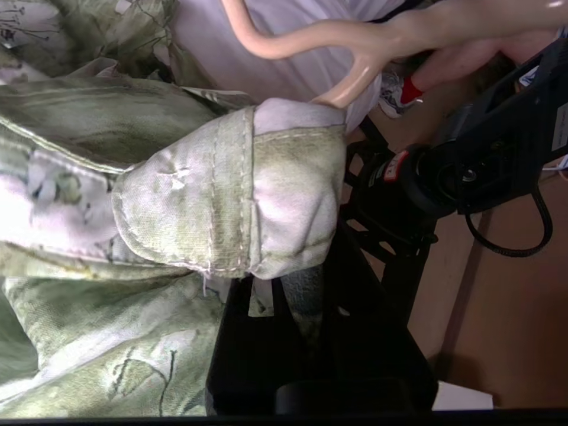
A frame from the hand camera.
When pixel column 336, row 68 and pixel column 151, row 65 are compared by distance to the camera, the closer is pixel column 151, row 65.
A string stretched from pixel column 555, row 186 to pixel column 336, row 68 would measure 42 inches.
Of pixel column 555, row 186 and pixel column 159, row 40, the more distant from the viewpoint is pixel column 555, row 186.
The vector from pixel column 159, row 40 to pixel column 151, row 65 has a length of 1 inch.
